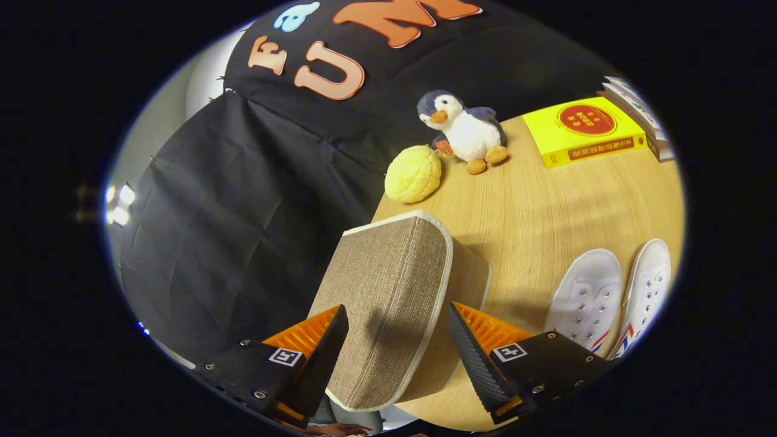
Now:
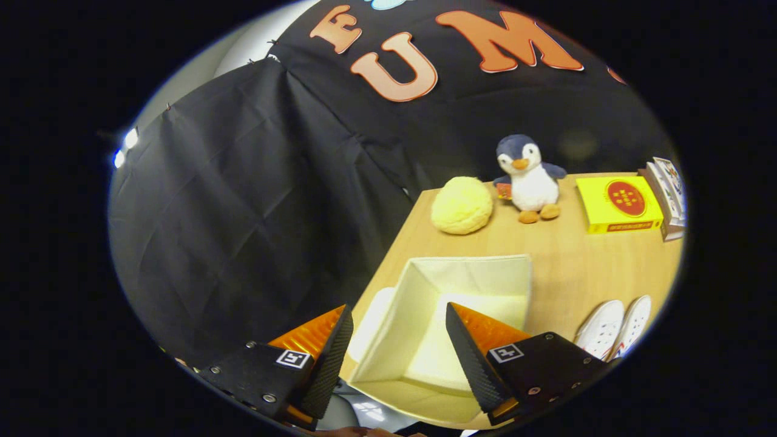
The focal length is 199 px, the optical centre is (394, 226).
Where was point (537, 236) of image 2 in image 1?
[490, 184]
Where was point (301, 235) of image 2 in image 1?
[301, 237]
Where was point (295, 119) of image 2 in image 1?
[268, 139]
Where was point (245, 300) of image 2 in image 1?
[264, 304]
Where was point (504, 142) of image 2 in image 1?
[419, 103]
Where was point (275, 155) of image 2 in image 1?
[259, 174]
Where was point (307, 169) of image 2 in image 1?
[291, 179]
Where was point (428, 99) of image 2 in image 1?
[366, 89]
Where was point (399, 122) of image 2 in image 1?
[353, 117]
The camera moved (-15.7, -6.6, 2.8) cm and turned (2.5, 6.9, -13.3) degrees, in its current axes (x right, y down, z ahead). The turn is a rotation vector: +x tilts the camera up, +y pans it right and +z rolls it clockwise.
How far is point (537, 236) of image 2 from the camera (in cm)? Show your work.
Same point in image 1: (490, 184)
Lens distortion: too large to triangulate
Estimated depth ~ 36.3 cm
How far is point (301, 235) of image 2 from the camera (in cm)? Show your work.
Same point in image 1: (301, 237)
Lens distortion: too large to triangulate
Estimated depth ~ 79.4 cm
